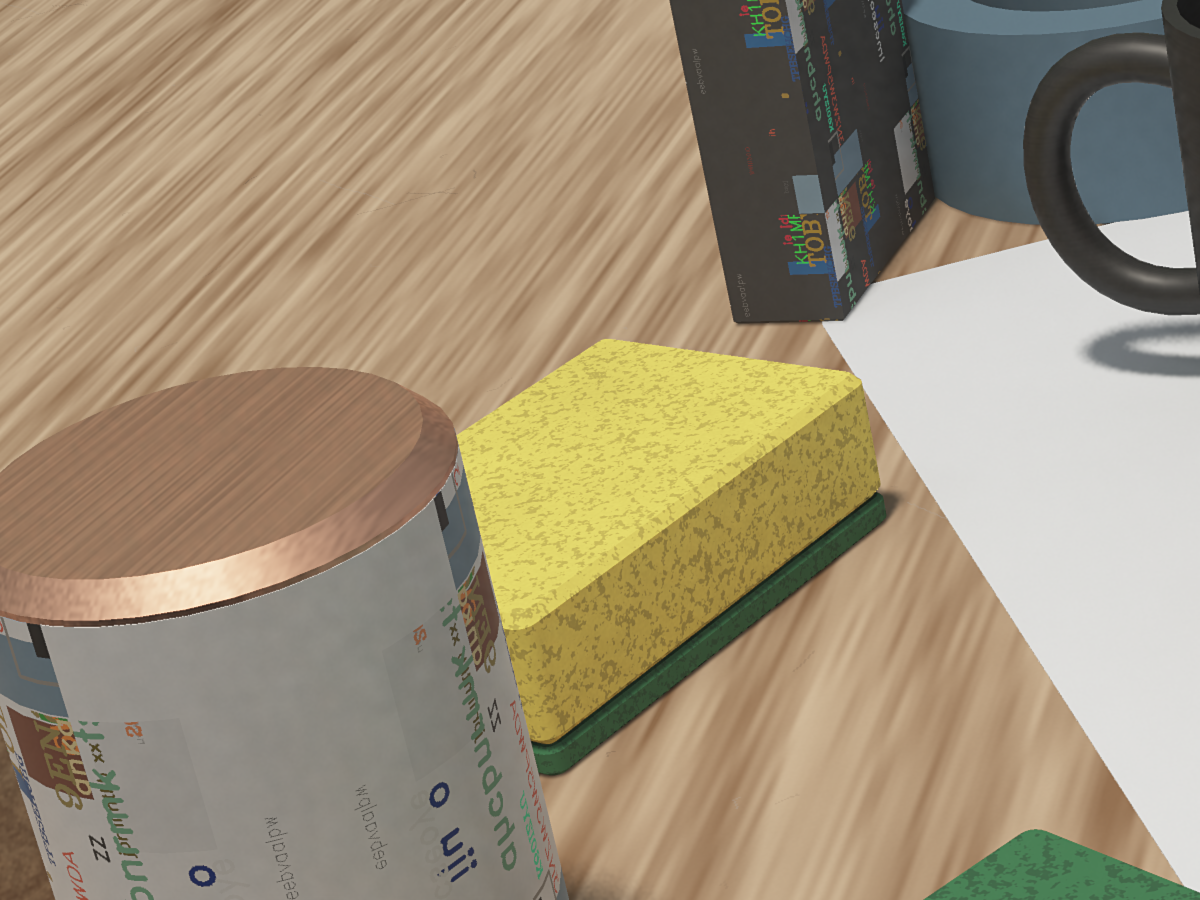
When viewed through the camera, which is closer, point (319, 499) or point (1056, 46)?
point (319, 499)

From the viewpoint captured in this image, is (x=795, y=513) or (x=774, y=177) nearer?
(x=795, y=513)

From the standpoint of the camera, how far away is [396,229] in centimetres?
86.2

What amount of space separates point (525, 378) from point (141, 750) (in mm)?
323

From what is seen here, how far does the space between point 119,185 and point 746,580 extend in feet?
1.259

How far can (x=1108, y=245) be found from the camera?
0.671m

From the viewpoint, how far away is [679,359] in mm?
659

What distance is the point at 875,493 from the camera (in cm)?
64.7

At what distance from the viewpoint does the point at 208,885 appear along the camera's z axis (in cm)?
44.6

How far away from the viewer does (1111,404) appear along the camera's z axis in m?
0.675

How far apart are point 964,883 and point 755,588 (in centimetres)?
16.4

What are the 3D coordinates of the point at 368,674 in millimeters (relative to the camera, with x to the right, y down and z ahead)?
(-31, 31, 440)

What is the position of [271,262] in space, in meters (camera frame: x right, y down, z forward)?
(-0.087, -0.050, 0.859)

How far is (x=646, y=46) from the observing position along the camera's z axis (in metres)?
0.963

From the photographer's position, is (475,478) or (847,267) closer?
(475,478)

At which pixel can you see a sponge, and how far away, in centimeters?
[657,520], 59.5 centimeters

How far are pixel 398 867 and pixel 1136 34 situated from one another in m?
0.277

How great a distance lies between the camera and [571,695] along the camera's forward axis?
580 millimetres
